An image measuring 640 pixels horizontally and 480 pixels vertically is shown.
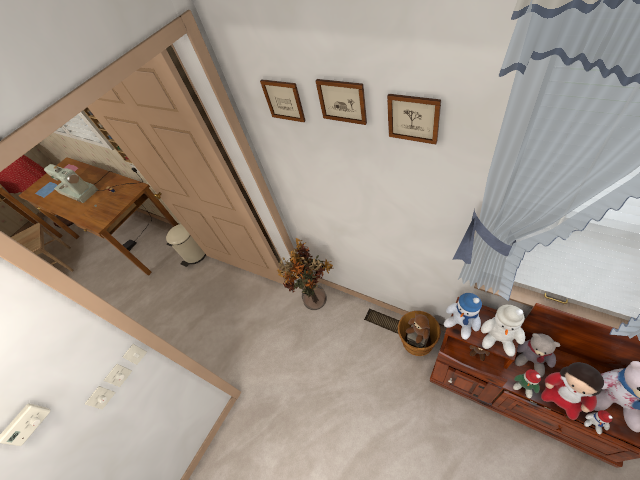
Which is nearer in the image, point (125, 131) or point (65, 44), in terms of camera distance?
point (65, 44)

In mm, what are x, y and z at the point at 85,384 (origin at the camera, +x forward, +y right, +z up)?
(1495, -1016, -626)

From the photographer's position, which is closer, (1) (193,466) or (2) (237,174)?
(2) (237,174)

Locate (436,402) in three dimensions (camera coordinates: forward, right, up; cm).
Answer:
(237.5, 80.2, -111.9)

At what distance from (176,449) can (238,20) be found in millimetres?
2420

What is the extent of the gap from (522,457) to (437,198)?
1.747 m

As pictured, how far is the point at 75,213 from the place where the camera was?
10.443 feet

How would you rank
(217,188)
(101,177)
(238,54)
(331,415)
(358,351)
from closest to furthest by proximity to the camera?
(238,54) < (217,188) < (331,415) < (358,351) < (101,177)

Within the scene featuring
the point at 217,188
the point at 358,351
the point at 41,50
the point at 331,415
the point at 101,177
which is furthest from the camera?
the point at 101,177

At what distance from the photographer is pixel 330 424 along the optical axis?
2.419 meters

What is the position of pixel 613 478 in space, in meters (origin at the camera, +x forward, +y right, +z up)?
(1.977, 1.682, -1.367)

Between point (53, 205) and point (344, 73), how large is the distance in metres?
3.339

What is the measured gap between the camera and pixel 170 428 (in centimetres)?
207.6

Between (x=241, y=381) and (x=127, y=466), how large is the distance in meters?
0.965

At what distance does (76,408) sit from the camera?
4.890 ft

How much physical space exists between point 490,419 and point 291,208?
1.912 meters

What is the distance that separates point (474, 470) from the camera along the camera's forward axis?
83.36 inches

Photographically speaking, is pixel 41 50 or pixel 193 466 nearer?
pixel 41 50

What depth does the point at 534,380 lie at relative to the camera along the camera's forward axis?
71.20 inches

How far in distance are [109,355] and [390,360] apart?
185.2cm

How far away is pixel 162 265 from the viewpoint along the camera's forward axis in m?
3.607

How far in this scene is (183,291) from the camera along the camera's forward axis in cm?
335.4

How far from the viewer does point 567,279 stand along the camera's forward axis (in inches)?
64.22
